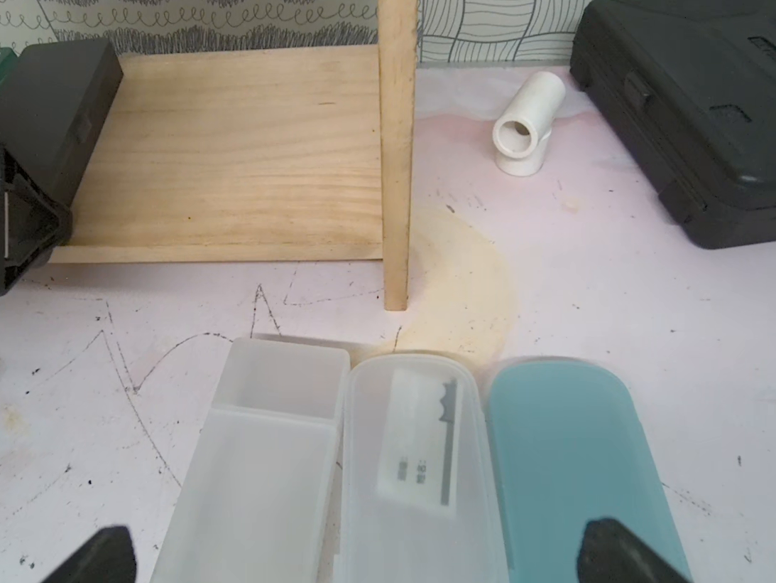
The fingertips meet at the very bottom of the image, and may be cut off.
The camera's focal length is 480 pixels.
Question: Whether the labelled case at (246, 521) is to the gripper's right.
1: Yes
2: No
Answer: 2: No

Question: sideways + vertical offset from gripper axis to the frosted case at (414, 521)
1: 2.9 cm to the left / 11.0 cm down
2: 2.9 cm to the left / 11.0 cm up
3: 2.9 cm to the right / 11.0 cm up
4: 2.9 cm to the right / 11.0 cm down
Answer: 4: 2.9 cm to the right / 11.0 cm down

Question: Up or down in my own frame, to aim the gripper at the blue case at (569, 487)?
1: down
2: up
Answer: 1: down

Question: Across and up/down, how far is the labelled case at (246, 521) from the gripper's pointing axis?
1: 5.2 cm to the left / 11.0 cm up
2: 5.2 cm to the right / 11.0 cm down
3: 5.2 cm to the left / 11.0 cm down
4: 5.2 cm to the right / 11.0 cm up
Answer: 3: 5.2 cm to the left / 11.0 cm down

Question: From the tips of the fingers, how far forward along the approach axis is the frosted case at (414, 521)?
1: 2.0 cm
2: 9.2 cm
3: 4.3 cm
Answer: 2: 9.2 cm

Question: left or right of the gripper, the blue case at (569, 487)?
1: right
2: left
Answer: 1: right

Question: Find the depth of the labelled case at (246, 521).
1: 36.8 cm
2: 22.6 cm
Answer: 2: 22.6 cm

